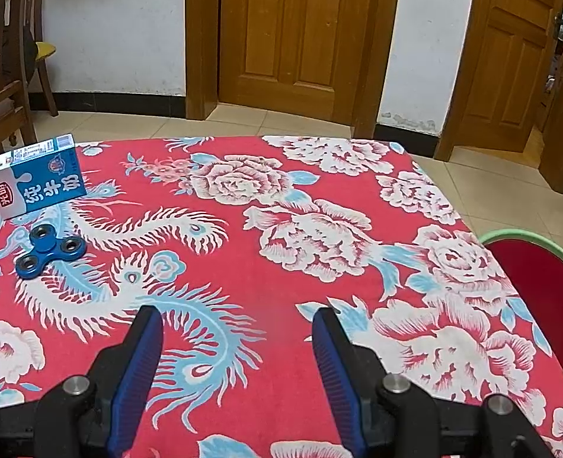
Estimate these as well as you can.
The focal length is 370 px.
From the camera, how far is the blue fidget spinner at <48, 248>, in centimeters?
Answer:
approximately 28.6 cm
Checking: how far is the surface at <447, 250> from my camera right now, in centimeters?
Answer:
approximately 36.1 cm
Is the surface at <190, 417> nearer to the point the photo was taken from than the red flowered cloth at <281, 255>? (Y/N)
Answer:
Y
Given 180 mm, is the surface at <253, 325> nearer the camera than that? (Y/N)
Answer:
N
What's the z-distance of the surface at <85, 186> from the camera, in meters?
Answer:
approximately 0.364 m
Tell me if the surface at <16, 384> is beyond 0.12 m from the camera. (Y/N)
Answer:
Y
